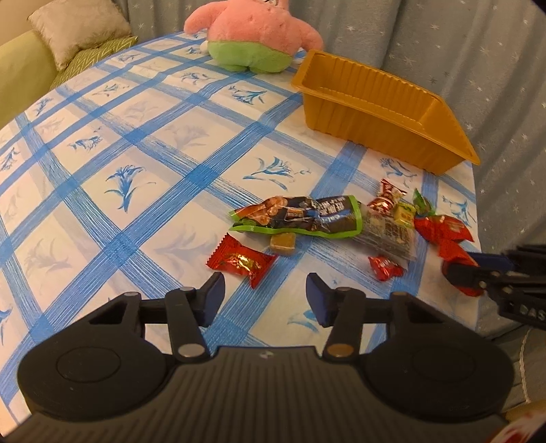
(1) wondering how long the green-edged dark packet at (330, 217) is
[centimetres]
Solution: close to 11.2 centimetres
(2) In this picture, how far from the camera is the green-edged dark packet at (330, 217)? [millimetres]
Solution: 213 millimetres or so.
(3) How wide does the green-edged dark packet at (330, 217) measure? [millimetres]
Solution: Probably around 30 millimetres.
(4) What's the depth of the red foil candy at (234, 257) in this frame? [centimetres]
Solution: Approximately 19.3 centimetres.
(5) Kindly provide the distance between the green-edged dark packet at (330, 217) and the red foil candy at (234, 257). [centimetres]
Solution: Around 8.8 centimetres.
